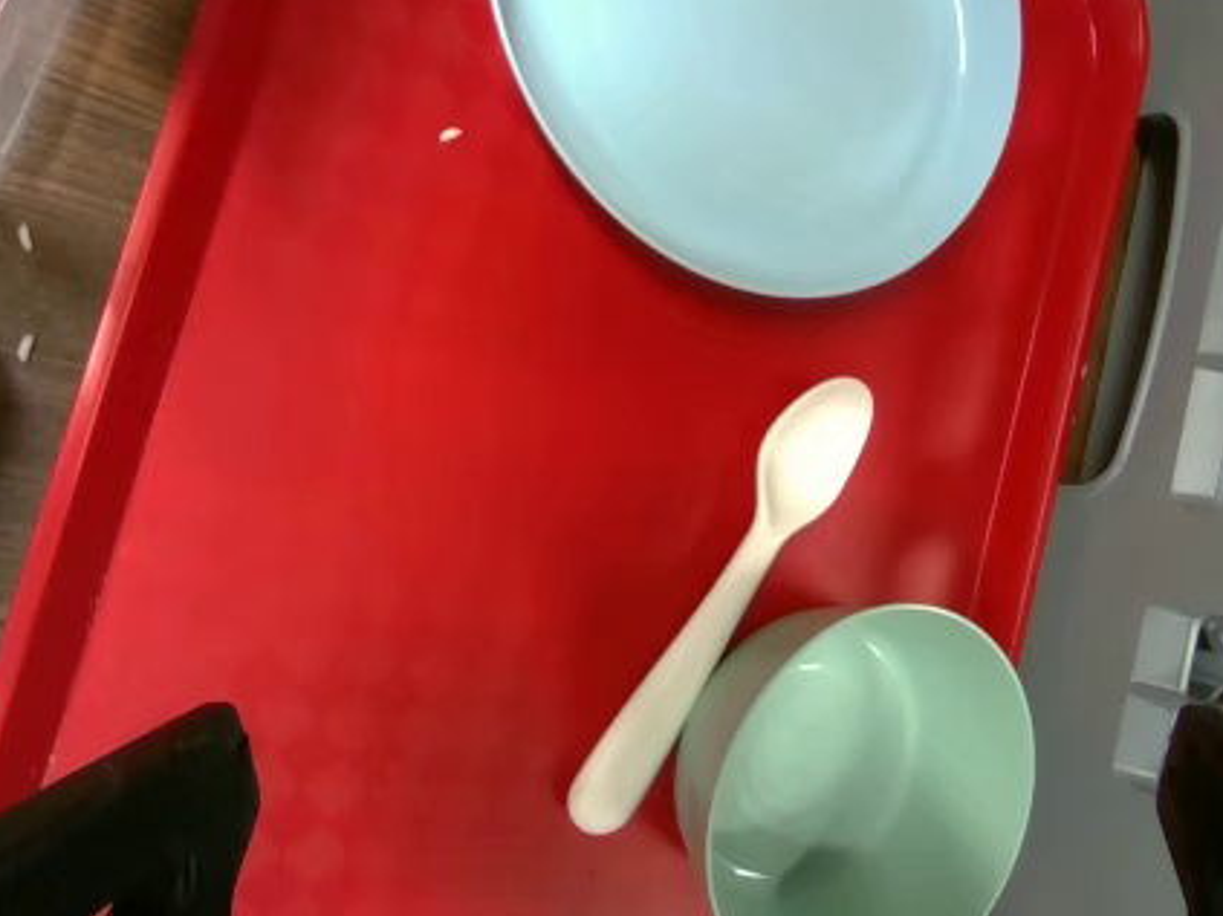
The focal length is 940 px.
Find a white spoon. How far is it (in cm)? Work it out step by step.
Position in the image: (819, 429)
Edges: (597, 832), (849, 380)
Apparent size = sqrt((849 - 597)^2 + (832 - 380)^2) = 518 px
Real size ≈ 15.6 cm
Distance = focal length * real size / apparent size = 940 * 15.6 / 518 = 28.3 cm
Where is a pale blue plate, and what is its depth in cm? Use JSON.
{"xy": [761, 41], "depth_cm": 29.4}
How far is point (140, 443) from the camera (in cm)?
22.1
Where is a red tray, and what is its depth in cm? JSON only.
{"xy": [397, 515], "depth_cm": 25.1}
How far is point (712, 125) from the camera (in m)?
0.286
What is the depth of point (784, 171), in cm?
29.9
